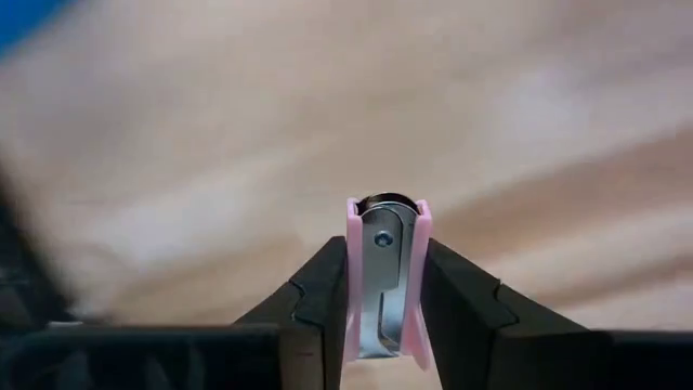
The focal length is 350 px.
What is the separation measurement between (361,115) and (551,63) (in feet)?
0.354

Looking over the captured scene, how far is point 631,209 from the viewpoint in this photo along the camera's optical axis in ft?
0.682

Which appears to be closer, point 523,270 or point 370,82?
point 370,82

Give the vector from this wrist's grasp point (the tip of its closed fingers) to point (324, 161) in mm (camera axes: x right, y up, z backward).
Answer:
(-25, 41, -101)

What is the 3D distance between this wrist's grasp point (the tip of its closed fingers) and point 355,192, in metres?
0.108

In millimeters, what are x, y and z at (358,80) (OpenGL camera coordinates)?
(5, 67, -198)

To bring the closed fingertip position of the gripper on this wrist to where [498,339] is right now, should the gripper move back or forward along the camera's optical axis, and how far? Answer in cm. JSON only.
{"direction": "back", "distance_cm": 5.4}

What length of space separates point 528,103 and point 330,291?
178 mm

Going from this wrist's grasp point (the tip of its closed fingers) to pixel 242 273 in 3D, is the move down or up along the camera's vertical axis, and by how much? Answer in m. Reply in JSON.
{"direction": "down", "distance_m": 0.030}

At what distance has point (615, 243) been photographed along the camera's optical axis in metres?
0.214

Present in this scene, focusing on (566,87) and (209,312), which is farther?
(209,312)

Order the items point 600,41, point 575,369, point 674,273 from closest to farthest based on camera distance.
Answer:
1. point 575,369
2. point 600,41
3. point 674,273

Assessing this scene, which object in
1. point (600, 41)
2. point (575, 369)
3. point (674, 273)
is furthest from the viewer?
point (674, 273)

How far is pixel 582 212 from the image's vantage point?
210mm

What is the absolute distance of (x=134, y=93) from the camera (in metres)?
0.207

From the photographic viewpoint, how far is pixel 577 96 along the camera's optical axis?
0.194 metres

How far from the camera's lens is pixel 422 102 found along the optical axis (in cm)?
19.9

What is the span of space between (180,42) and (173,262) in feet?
0.452

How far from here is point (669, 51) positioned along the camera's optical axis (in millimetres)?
185

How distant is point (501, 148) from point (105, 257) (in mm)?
265

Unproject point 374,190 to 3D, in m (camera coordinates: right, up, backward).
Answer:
(0.015, 0.005, -0.214)

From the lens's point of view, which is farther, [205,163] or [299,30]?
[205,163]

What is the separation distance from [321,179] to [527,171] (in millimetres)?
123

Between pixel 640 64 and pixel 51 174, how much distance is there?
0.356 meters

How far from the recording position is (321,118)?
0.205 meters

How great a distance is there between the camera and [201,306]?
0.240 metres

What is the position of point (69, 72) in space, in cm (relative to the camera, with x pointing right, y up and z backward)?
(-16.6, 7.5, -20.6)
